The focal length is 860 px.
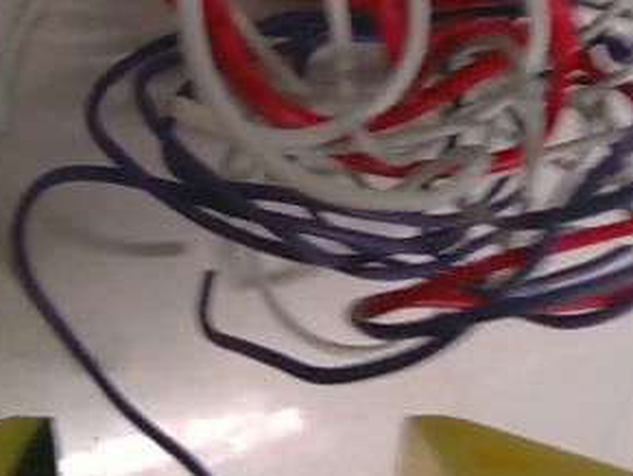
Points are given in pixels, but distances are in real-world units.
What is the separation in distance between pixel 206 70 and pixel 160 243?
3.9 centimetres

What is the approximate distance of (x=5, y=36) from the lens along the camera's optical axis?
10.6 cm

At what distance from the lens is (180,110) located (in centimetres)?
11.8

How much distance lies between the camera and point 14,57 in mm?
107

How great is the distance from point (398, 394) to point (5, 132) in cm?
8.5

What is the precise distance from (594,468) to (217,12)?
59 mm

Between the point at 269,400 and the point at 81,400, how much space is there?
0.032 metres

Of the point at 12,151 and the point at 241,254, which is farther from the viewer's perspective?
the point at 241,254

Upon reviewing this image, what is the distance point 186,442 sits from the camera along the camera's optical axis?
0.134 meters

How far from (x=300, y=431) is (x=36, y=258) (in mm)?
56

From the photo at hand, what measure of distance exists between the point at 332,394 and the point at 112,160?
0.192 ft

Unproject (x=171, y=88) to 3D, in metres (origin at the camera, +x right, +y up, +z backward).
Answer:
(-0.021, 0.021, -0.119)

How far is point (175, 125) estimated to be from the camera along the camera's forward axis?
120 millimetres

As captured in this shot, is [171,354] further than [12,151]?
Yes

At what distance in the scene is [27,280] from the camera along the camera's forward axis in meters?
0.113

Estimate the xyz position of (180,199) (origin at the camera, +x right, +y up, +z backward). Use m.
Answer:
(-0.019, 0.005, -0.118)

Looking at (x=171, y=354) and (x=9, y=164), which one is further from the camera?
(x=171, y=354)

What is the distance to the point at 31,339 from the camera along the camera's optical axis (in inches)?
4.59

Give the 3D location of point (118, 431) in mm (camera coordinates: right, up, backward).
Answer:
(-29, -28, -127)

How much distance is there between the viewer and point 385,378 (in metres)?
0.156

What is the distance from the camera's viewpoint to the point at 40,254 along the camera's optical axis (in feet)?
0.377
